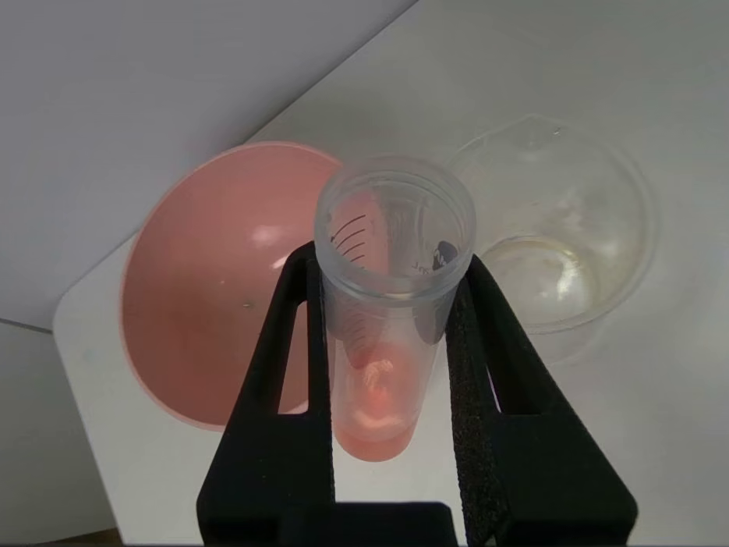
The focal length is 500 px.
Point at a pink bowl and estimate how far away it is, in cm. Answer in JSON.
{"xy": [230, 221], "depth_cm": 30.6}
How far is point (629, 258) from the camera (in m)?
0.263
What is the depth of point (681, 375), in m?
0.241
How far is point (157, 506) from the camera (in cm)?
31.8
